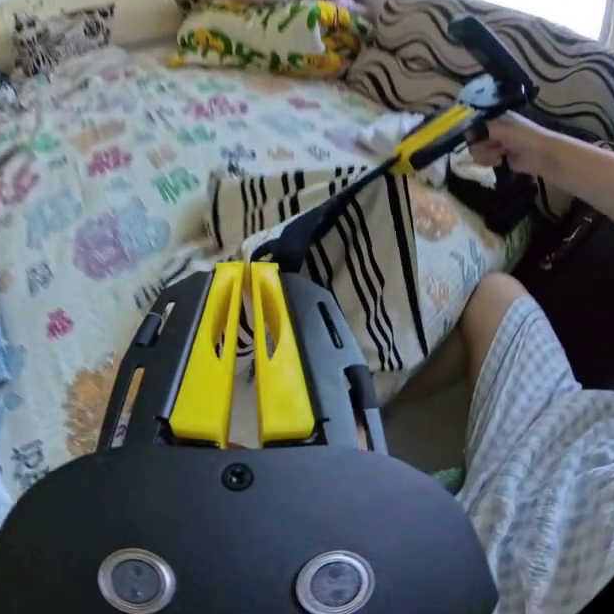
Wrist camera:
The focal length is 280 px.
Q: What's the z-distance of the surface at (170, 90) from the camera? [inches]
A: 34.5 inches
Q: Estimate how far from the lens the surface at (277, 98) is. [inches]
A: 37.3 inches
Q: I want to know how far the surface at (48, 193) is from the camera. [inches]
A: 19.9 inches
